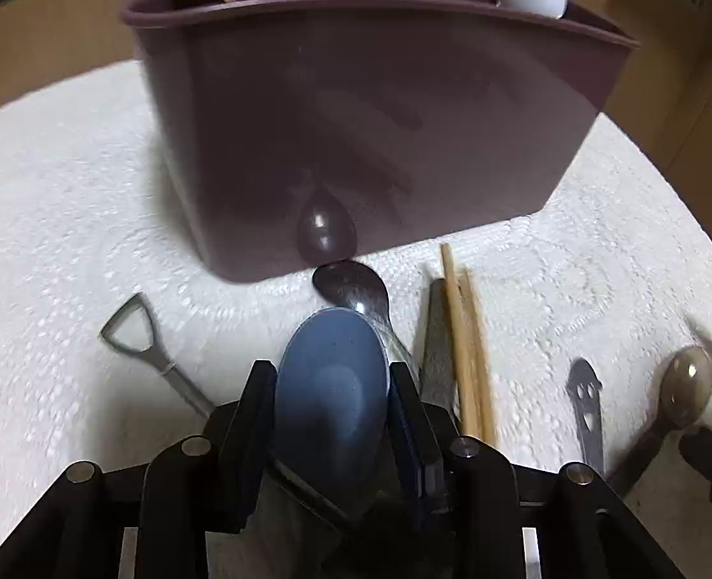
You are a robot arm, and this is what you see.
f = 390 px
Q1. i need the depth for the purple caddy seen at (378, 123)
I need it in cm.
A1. I'd say 10.5 cm.

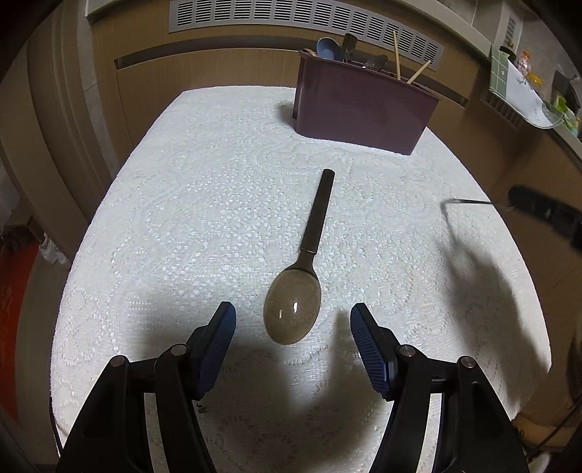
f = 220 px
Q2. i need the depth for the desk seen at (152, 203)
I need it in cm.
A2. I'd say 16.7 cm.

